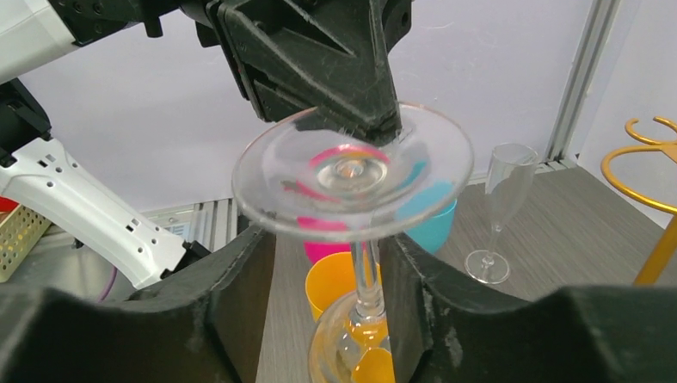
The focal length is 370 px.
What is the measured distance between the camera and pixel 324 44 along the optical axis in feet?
0.483

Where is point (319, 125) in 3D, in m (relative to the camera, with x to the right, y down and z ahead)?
(-0.007, -0.024, 0.135)

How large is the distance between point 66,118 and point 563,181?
0.929 metres

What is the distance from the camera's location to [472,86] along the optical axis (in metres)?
0.727

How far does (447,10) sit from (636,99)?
0.373 meters

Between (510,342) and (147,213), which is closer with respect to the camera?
(510,342)

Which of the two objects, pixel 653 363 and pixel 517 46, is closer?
pixel 653 363

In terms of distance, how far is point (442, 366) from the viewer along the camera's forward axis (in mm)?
66

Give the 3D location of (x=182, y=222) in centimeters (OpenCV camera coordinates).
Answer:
(-30.7, 6.1, 72.6)

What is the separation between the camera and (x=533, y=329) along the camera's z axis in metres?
0.043

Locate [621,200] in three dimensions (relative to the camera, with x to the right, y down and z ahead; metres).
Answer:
(0.530, 0.016, 0.698)

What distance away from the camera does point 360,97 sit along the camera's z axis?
127mm

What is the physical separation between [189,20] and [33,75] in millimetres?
258

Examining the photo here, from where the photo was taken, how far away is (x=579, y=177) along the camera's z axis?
762 millimetres

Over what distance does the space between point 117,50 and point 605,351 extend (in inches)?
26.90

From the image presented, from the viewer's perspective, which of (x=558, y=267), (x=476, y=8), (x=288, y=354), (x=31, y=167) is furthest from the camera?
(x=476, y=8)

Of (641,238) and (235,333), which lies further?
(641,238)

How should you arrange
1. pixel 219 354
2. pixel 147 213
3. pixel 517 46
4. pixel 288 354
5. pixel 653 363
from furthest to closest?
pixel 147 213, pixel 517 46, pixel 288 354, pixel 219 354, pixel 653 363

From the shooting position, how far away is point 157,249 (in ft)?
1.376

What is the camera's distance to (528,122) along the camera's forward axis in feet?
2.651

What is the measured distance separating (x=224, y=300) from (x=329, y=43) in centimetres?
10.7

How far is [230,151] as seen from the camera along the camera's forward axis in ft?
2.317

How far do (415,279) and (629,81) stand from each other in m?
0.797
